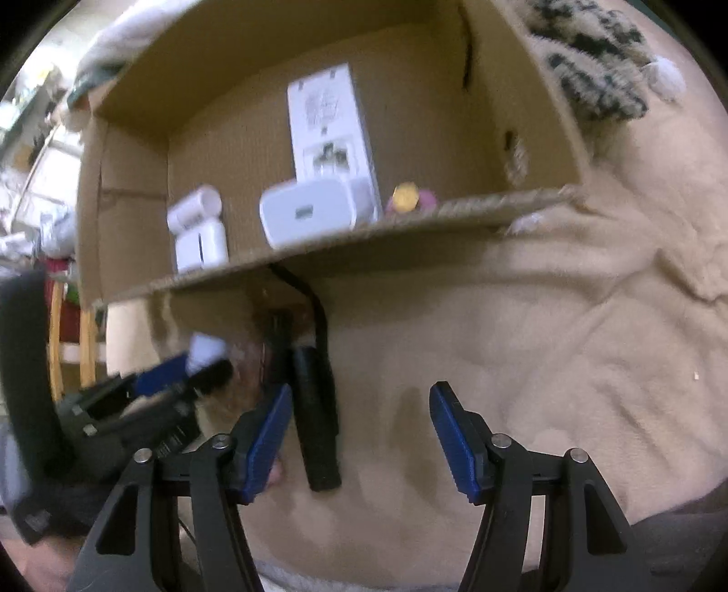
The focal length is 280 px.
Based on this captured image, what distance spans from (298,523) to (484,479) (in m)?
0.156

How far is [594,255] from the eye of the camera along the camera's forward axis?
0.114 metres

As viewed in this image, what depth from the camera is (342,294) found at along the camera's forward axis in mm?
160

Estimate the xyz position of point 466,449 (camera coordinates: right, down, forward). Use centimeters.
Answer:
(3.1, 4.0, 7.3)

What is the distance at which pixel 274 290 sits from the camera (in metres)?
0.174

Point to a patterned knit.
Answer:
(596, 59)

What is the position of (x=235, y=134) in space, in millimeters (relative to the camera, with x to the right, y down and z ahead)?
(-103, -148, 176)

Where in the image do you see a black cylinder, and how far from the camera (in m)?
[316, 410], 0.149 m

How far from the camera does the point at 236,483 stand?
61mm

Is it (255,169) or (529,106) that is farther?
(255,169)

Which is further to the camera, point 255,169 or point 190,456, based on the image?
point 255,169

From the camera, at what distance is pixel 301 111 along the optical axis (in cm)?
13.8

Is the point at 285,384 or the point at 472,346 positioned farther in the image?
the point at 472,346

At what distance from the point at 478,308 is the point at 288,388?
0.101m

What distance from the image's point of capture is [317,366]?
0.155m

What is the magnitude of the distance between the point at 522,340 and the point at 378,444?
0.096 metres

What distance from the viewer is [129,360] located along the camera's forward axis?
0.228 metres

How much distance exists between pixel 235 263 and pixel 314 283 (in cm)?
8.7

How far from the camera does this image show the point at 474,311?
138 millimetres
